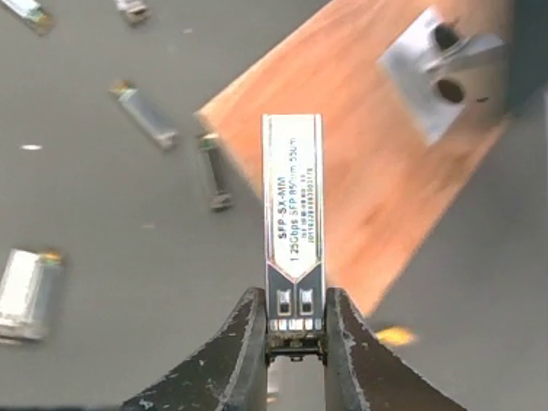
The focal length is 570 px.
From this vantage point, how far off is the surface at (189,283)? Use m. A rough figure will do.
I'd say 0.41 metres.
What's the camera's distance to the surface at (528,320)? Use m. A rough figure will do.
0.62 metres.
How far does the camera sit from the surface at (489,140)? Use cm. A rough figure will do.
I'd estimate 59 centimetres.
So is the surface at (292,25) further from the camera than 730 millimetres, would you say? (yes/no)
no
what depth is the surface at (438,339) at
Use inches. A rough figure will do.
About 21 inches from the camera.
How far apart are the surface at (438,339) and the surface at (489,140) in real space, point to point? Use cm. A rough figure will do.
22 centimetres or so.
